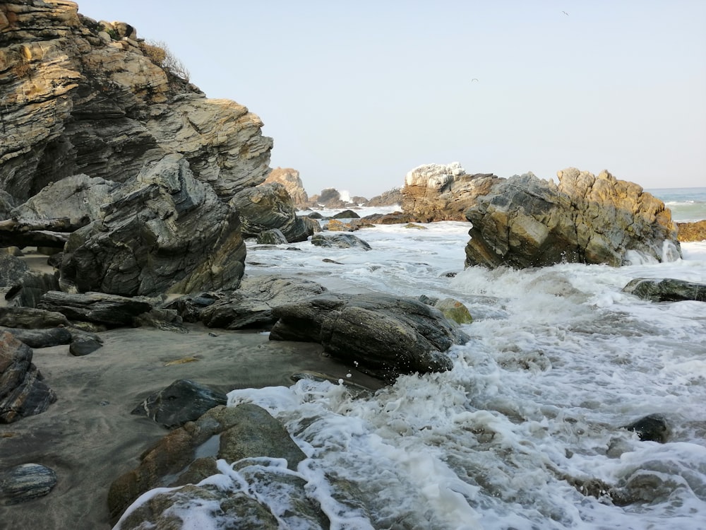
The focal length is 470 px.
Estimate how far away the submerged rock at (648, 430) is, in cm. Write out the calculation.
Endpoints: (623, 427), (667, 431)
Real size ~ 33.9 cm
Apparent size = sqrt((667 - 623)**2 + (431 - 427)**2) = 44 px
Distance from the camera = focal length * real size / apparent size = 470 * 33.9 / 44 = 362.1 cm
